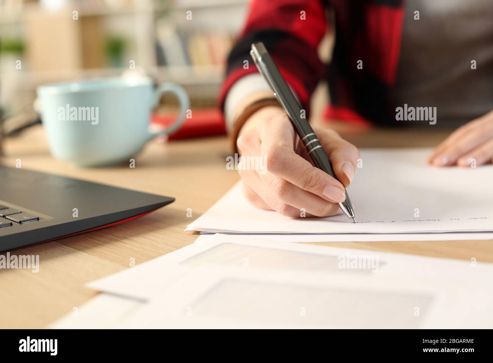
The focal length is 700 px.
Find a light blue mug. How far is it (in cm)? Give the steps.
Location: (103, 118)
Edge pixels: (44, 126), (189, 105)
Span in pixels = sqrt((189 - 44)^2 + (126 - 105)^2) = 147 px
True span ≈ 12.6 cm
Depth = focal length * true span / span in pixels = 700 * 12.6 / 147 = 60.0 cm
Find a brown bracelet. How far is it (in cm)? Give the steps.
Location: (247, 116)
Edge pixels: (230, 141), (272, 97)
Span in pixels = sqrt((272 - 230)^2 + (141 - 97)^2) = 61 px
True span ≈ 5.0 cm
Depth = focal length * true span / span in pixels = 700 * 5.0 / 61 = 57.4 cm
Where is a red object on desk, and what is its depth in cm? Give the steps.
Location: (194, 124)
Edge pixels: (153, 123), (225, 124)
Span in pixels = sqrt((225 - 153)^2 + (124 - 123)^2) = 72 px
True span ≈ 8.0 cm
Depth = focal length * true span / span in pixels = 700 * 8.0 / 72 = 77.8 cm
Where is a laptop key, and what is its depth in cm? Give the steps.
Location: (22, 218)
Edge pixels: (6, 217), (39, 218)
Span in pixels = sqrt((39 - 6)^2 + (218 - 217)^2) = 33 px
True span ≈ 1.9 cm
Depth = focal length * true span / span in pixels = 700 * 1.9 / 33 = 40.3 cm
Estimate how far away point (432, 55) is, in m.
0.724
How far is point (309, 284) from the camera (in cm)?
35.3
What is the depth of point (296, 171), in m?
0.423
